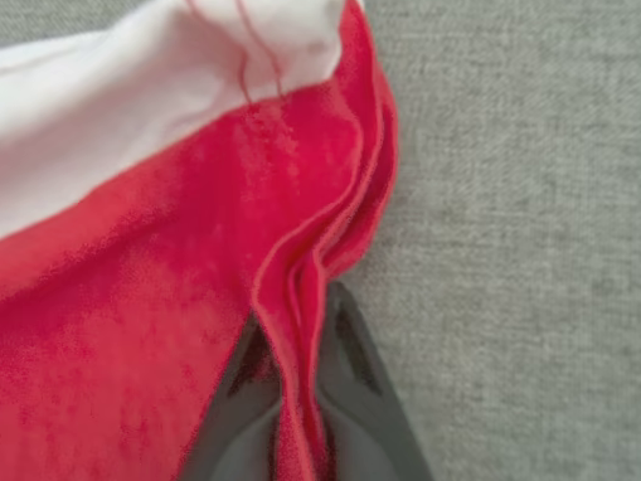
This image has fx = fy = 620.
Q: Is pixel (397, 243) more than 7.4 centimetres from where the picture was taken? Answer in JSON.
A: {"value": true}
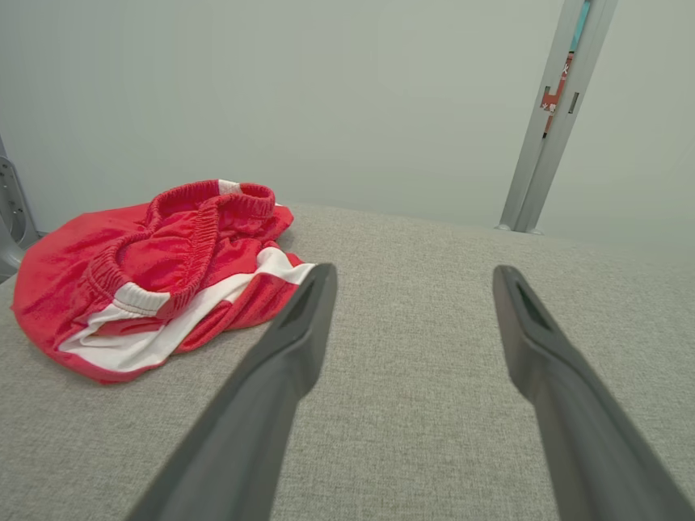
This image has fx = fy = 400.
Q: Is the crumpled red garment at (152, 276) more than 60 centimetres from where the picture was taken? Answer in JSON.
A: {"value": false}
